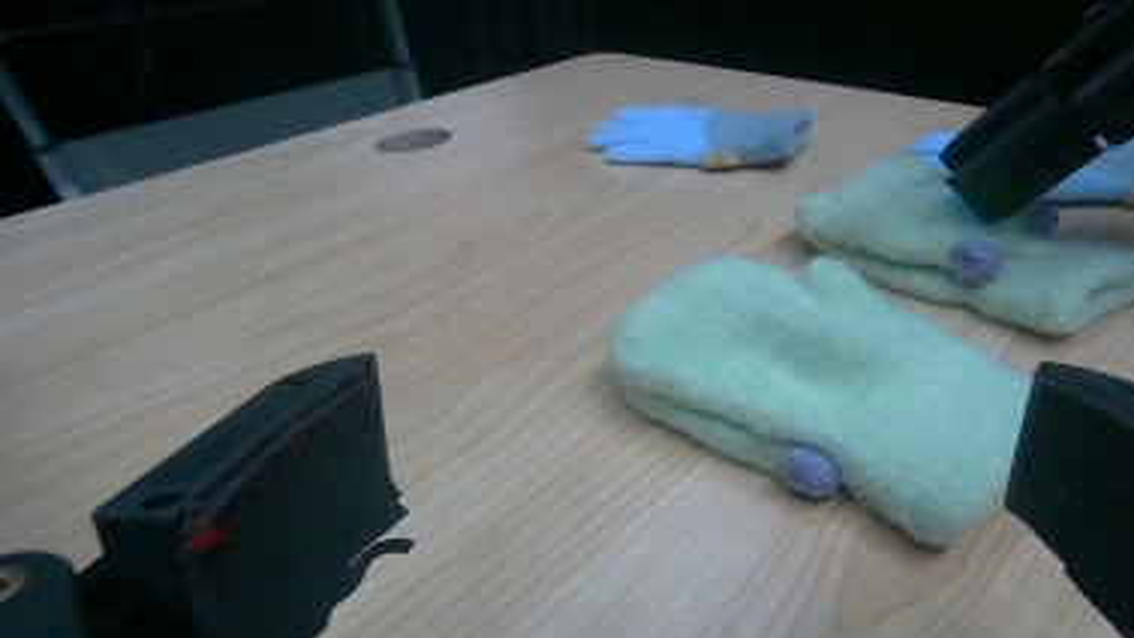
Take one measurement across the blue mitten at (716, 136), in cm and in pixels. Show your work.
True span ≈ 12.8 cm
Endpoints: (591, 134), (807, 139)
Apparent span = √((807 − 591)² + (139 − 134)²) = 216 px
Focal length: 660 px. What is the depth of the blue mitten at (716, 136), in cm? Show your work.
Distance from the camera = focal length × true span ÷ apparent span = 660 × 12.8 ÷ 216 = 39.1 cm
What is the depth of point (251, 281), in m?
0.284
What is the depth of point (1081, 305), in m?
0.211
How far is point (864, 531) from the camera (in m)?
0.157
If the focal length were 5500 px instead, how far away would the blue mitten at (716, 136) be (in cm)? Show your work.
Distance from the camera = focal length × true span ÷ apparent span = 5500 × 12.8 ÷ 216 = 325.9 cm
